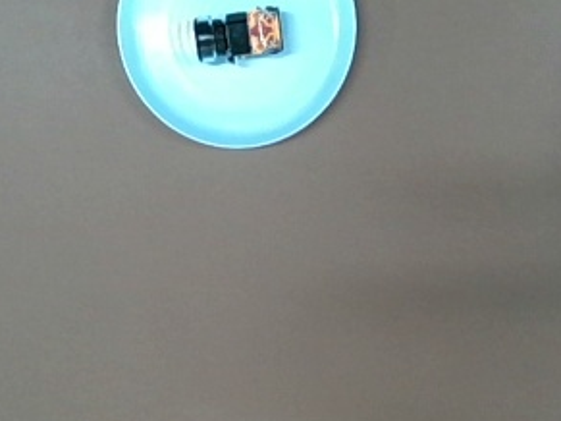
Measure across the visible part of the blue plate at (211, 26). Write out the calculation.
True size ≈ 18.5 cm
Edges: (118, 26), (355, 26)
Apparent size = 355 - 118 = 237 px
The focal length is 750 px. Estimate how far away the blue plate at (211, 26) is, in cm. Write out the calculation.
Depth = focal length × true size / apparent size = 750 × 18.5 / 237 = 58.5 cm
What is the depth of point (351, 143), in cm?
61.5
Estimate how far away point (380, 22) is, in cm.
59.8
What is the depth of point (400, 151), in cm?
61.6
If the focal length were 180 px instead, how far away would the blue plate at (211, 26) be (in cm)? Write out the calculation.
Depth = focal length × true size / apparent size = 180 × 18.5 / 237 = 14.1 cm
